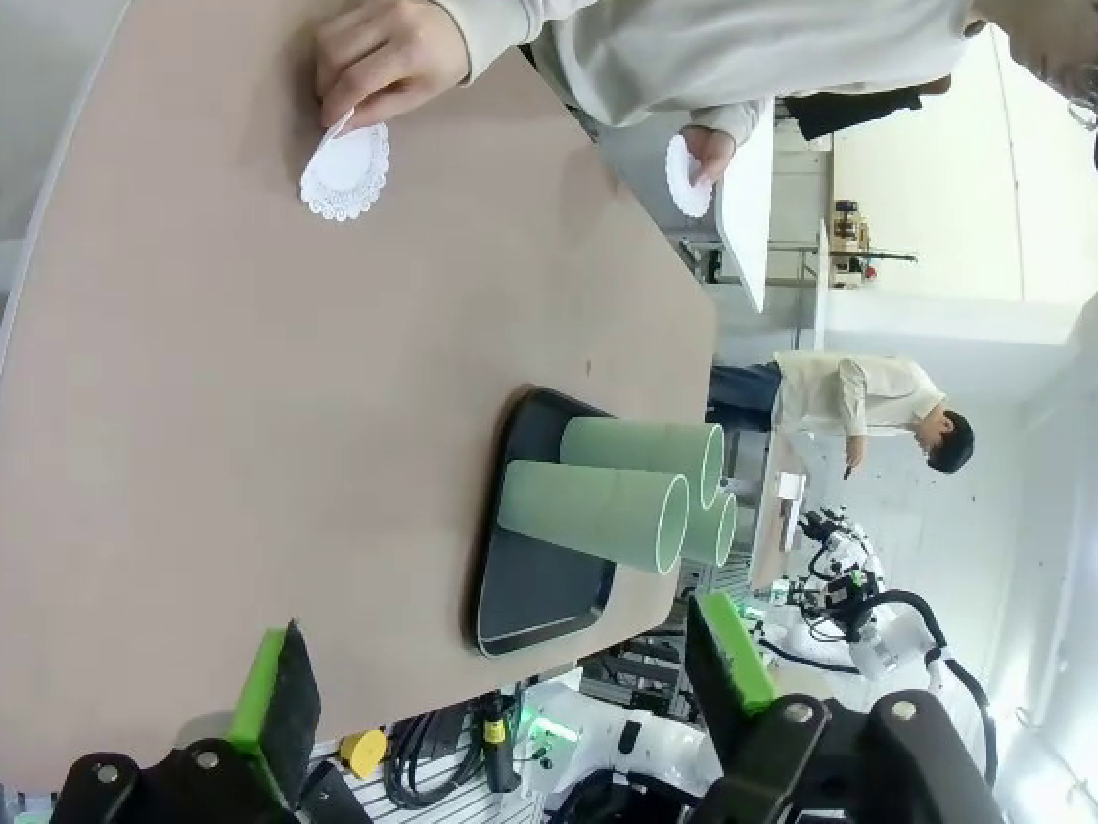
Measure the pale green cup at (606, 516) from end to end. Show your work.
Actual size: about 16.7 cm
Opposite edges: (499, 505), (686, 525)
Apparent size = sqrt((686 - 499)^2 + (525 - 505)^2) = 188 px
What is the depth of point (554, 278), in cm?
69.9
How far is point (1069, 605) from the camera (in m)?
2.870
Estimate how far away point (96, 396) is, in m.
0.302
